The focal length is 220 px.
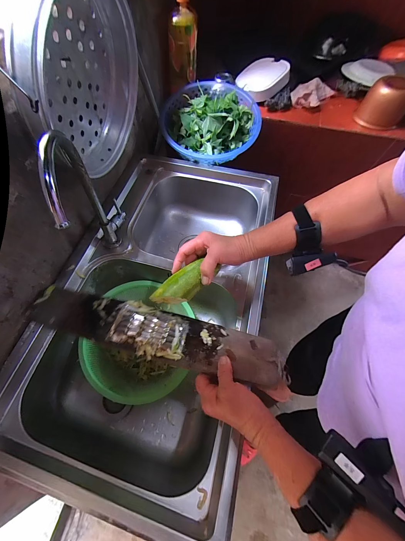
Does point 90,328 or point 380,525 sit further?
point 90,328

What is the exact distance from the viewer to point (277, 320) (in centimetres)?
124.1

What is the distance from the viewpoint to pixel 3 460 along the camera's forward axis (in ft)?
1.065

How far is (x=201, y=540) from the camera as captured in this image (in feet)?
1.023

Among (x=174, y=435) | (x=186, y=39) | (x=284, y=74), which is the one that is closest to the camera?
(x=174, y=435)

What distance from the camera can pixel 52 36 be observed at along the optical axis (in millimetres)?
299

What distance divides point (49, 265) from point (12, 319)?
0.124m

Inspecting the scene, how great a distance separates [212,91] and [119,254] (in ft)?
2.023

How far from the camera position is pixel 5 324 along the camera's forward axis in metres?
0.378

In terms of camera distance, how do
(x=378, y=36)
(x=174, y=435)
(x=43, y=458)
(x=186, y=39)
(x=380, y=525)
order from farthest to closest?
(x=378, y=36) → (x=186, y=39) → (x=174, y=435) → (x=43, y=458) → (x=380, y=525)

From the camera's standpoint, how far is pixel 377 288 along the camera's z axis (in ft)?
0.838

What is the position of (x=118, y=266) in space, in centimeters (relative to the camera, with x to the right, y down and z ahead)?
(-22.4, -0.9, 56.1)

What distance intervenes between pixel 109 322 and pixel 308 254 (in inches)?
14.78

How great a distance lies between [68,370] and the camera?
1.771 feet

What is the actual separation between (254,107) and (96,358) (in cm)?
85.8

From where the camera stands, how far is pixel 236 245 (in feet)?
1.286

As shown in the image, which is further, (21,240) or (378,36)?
(378,36)

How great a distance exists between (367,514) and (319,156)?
1022 millimetres

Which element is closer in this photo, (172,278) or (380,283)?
(380,283)

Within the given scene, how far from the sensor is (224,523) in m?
0.319

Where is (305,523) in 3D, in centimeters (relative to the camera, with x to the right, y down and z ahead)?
(10.7, 27.0, 25.4)

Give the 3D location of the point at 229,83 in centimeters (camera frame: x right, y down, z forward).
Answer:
(7.8, -59.1, 71.9)

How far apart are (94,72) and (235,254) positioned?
43.8 centimetres
